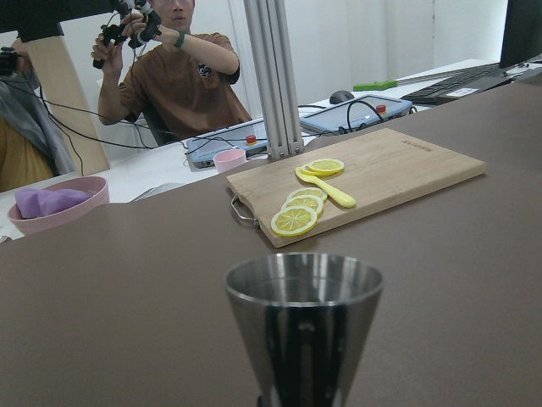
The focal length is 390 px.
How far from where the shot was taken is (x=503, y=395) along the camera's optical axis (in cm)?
27.5

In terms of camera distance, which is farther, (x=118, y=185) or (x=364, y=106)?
(x=364, y=106)

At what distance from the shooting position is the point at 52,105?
3.673 ft

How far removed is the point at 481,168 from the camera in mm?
559

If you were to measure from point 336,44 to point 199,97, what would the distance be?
1589 millimetres

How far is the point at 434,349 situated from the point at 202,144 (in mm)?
986

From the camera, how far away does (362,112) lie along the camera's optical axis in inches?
46.30

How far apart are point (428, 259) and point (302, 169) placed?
259 mm

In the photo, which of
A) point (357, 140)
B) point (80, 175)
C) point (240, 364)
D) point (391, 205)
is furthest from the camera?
point (80, 175)

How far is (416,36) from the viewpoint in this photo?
2.383m

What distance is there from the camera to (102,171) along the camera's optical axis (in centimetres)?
122.2

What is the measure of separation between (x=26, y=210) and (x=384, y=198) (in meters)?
0.703

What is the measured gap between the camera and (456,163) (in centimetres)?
57.3

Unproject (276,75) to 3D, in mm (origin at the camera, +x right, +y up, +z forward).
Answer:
(8, 221, 670)

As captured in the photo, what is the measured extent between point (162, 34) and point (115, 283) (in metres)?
1.051

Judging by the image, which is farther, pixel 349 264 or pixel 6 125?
pixel 6 125

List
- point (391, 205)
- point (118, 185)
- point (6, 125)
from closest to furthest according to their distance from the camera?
point (391, 205) < point (118, 185) < point (6, 125)

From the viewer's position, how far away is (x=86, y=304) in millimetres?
454

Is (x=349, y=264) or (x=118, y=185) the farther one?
(x=118, y=185)

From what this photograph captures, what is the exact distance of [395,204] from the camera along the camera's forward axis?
0.525 meters

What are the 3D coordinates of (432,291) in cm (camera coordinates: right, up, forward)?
(15.4, -8.2, 37.8)

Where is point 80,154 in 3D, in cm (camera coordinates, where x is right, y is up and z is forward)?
(-57.2, 15.2, 117.4)

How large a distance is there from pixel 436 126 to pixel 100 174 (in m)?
0.951
